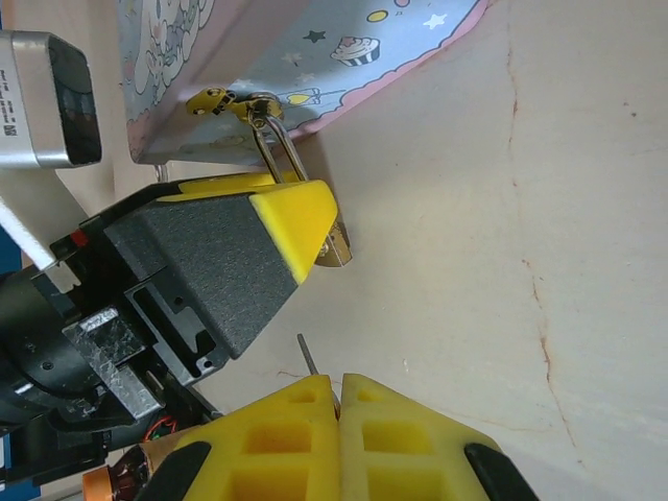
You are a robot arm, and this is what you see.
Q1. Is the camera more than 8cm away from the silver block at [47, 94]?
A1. yes

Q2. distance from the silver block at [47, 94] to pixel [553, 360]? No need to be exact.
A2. about 18cm

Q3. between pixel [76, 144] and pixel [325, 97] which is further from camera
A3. pixel [325, 97]

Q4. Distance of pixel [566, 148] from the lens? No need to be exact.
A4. about 11cm

